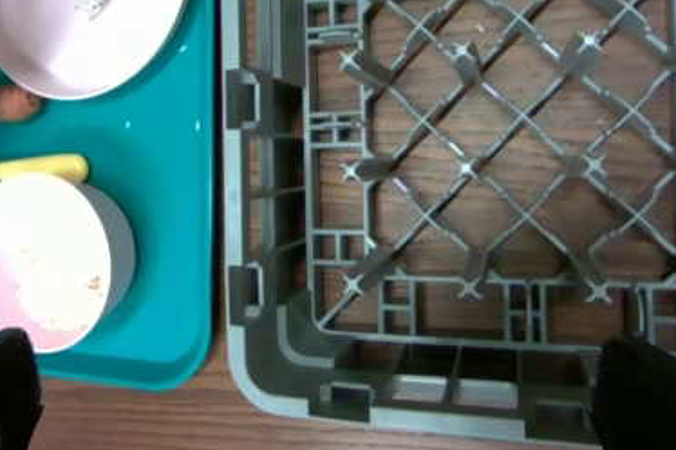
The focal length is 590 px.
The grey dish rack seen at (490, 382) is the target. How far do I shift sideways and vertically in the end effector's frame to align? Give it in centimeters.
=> right 8.2 centimeters and down 14.4 centimeters
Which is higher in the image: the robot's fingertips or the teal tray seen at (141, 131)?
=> the teal tray seen at (141, 131)
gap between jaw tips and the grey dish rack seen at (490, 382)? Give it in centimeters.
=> 21.3 centimeters
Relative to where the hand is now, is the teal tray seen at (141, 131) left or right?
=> left
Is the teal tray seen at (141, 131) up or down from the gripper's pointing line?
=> down
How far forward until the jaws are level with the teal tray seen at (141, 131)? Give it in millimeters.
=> 309 millimeters
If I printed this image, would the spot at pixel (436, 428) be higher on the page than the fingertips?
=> no
